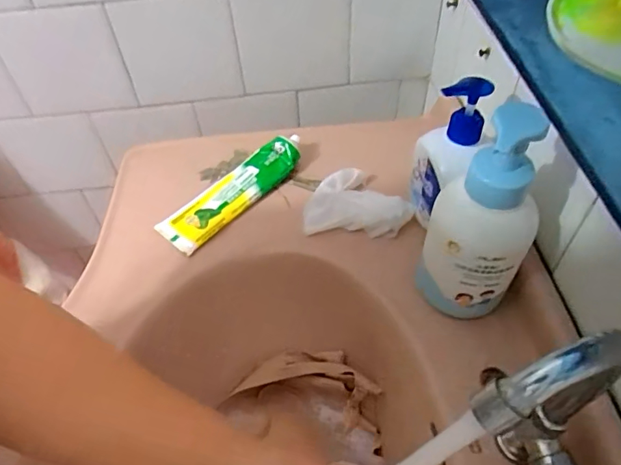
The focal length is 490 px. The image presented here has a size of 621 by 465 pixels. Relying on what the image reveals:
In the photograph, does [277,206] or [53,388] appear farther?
[277,206]

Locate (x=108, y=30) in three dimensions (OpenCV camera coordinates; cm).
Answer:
(-25.2, -25.3, 60.1)

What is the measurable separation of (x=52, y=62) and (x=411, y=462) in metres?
0.629

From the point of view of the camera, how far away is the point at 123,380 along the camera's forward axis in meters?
0.320

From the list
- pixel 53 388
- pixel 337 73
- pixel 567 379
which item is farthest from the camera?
pixel 337 73

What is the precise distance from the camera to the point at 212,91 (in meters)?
0.709

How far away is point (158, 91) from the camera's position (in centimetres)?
72.2

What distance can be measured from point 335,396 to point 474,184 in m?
0.269

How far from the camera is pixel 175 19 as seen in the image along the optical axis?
24.87 inches

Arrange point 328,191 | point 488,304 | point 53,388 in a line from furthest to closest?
1. point 328,191
2. point 488,304
3. point 53,388

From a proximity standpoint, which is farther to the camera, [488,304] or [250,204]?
[250,204]

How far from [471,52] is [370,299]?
353 mm

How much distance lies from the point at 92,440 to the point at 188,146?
0.389m

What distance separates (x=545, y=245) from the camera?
42.8cm

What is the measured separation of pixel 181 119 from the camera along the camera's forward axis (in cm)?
70.2

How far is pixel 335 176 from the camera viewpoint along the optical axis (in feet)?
1.765

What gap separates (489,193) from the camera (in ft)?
1.174

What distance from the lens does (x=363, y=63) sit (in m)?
0.668

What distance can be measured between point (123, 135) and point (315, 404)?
48.0 cm

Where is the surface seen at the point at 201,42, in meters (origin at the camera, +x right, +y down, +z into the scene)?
(-0.148, -0.257, 0.654)

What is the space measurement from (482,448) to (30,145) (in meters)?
0.703

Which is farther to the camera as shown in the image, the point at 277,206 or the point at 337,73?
the point at 337,73

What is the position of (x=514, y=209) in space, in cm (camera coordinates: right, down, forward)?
(15.2, -1.7, 36.4)
